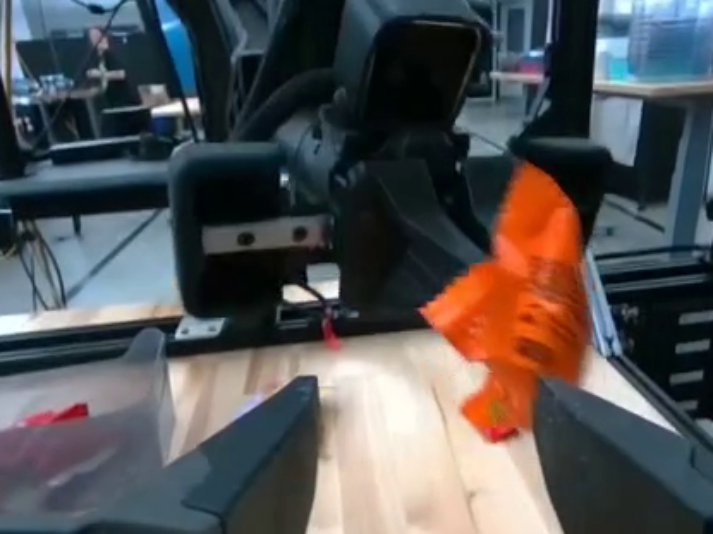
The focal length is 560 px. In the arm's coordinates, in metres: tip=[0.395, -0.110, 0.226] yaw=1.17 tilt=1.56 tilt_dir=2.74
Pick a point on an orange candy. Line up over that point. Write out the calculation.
Orange candy: pixel (517, 297)
Where the gripper would land: below the image
Error right in the image ≈ 0.027 m
Error up in the image ≈ 0.042 m
Image right, in the arm's axes = (cos(yaw), sin(yaw)) = (cos(1.17), sin(1.17)) = (0.390, 0.921)
Image up, in the arm's axes = (-sin(yaw), cos(yaw)) = (-0.921, 0.390)
Move = error right · image right + error up · image up = 0.027 · (0.390, 0.921) + 0.042 · (-0.921, 0.390) = (-0.028, 0.041) m
Goal = tip + move = (0.395, -0.110) + (-0.028, 0.041) = (0.367, -0.069) m
Distance to move = √((-0.028)² + 0.041²) = 0.050 m
Lined up before the move (within 0.02 m)? 0.050 ≥ 0.02, so no
